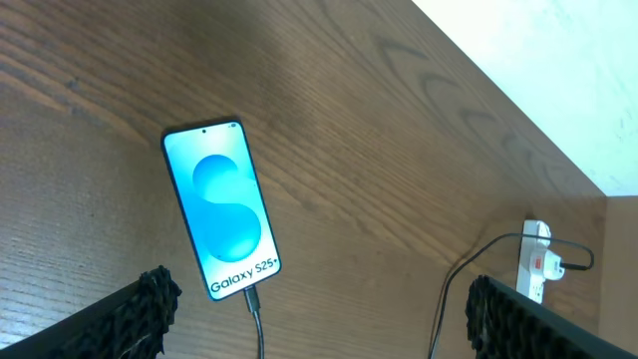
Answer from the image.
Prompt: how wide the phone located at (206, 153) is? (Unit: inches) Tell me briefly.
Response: The real-world width of the phone located at (206, 153) is close to 2.9 in.

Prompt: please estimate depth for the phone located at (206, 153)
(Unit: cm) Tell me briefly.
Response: Relative to the camera, the phone located at (206, 153) sits at a depth of 29.5 cm.

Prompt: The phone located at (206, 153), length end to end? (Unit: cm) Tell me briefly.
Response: The estimate for the length of the phone located at (206, 153) is 15.8 cm.

